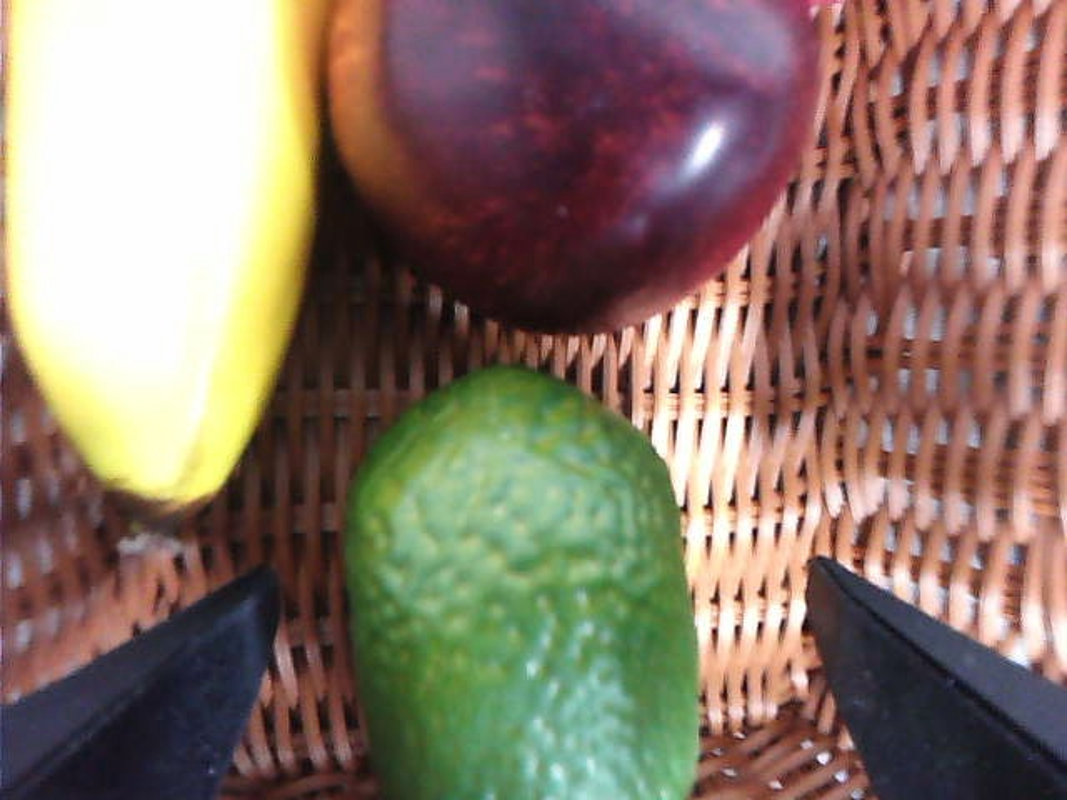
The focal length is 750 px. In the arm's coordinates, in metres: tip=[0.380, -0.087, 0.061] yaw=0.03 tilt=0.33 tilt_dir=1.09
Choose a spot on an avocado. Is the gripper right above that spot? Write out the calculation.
Avocado: pixel (519, 502)
Where the gripper would land: (552, 582)
Error right in the picture ≈ -0.009 m
Error up in the picture ≈ 0.019 m
Picture right, in the arm's axes = (cos(yaw), sin(yaw)) = (cos(0.03), sin(0.03)) = (1.000, 0.030)
Picture up, in the arm's axes = (-sin(yaw), cos(yaw)) = (-0.030, 1.000)
Move = error right * picture right + error up * picture up = -0.009 * (1.000, 0.030) + 0.019 * (-0.030, 1.000) = (-0.010, 0.019) m
New position = tip + move = (0.380, -0.087) + (-0.010, 0.019) = (0.370, -0.068) m
Distance to move = sqrt((-0.010)^2 + 0.019^2) = 0.021 m
Lined up (within 0.02 m)? 0.021 >= 0.02, so no
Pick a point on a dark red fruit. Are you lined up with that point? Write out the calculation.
Dark red fruit: pixel (567, 150)
Where the gripper would land: (552, 582)
Error right in the picture ≈ -0.004 m
Error up in the picture ≈ 0.061 m
Picture right, in the arm's axes = (cos(yaw), sin(yaw)) = (cos(0.03), sin(0.03)) = (1.000, 0.030)
Picture up, in the arm's axes = (-sin(yaw), cos(yaw)) = (-0.030, 1.000)
Move = error right * picture right + error up * picture up = -0.004 * (1.000, 0.030) + 0.061 * (-0.030, 1.000) = (-0.006, 0.061) m
New position = tip + move = (0.380, -0.087) + (-0.006, 0.061) = (0.374, -0.026) m
Distance to move = sqrt((-0.006)^2 + 0.061^2) = 0.061 m
Lined up (within 0.02 m)? 0.061 >= 0.02, so no
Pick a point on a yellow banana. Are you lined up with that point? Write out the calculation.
Yellow banana: pixel (159, 234)
Where the gripper would land: (552, 582)
Error right in the picture ≈ -0.053 m
Error up in the picture ≈ 0.054 m
Picture right, in the arm's axes = (cos(yaw), sin(yaw)) = (cos(0.03), sin(0.03)) = (1.000, 0.030)
Picture up, in the arm's axes = (-sin(yaw), cos(yaw)) = (-0.030, 1.000)
Move = error right * picture right + error up * picture up = -0.053 * (1.000, 0.030) + 0.054 * (-0.030, 1.000) = (-0.055, 0.052) m
New position = tip + move = (0.380, -0.087) + (-0.055, 0.052) = (0.325, -0.035) m
Distance to move = sqrt((-0.055)^2 + 0.052^2) = 0.076 m
Lined up (within 0.02 m)? 0.076 >= 0.02, so no
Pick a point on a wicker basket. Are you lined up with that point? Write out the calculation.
Wicker basket: pixel (867, 334)
Where the gripper would land: (552, 582)
Error right in the picture ≈ 0.065 m
Error up in the picture ≈ 0.041 m
Picture right, in the arm's axes = (cos(yaw), sin(yaw)) = (cos(0.03), sin(0.03)) = (1.000, 0.030)
Picture up, in the arm's axes = (-sin(yaw), cos(yaw)) = (-0.030, 1.000)
Move = error right * picture right + error up * picture up = 0.065 * (1.000, 0.030) + 0.041 * (-0.030, 1.000) = (0.064, 0.043) m
New position = tip + move = (0.380, -0.087) + (0.064, 0.043) = (0.444, -0.044) m
Distance to move = sqrt(0.064^2 + 0.043^2) = 0.077 m
Lined up (within 0.02 m)? 0.077 >= 0.02, so no
